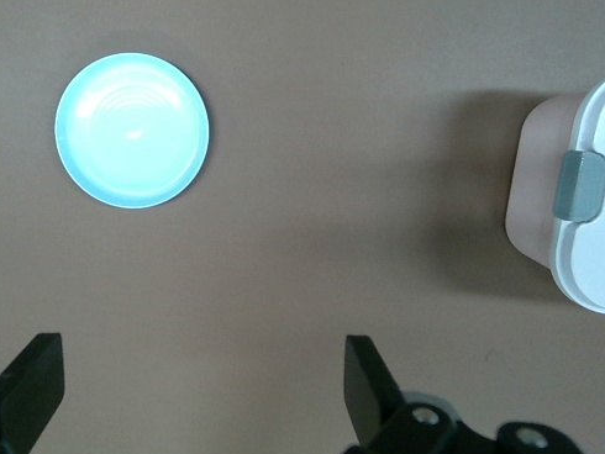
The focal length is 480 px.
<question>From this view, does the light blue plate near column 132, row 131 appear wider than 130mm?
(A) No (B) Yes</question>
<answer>B</answer>
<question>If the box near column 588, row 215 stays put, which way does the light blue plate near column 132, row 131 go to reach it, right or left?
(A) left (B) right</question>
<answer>B</answer>
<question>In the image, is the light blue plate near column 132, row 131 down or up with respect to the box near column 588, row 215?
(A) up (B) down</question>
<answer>A</answer>
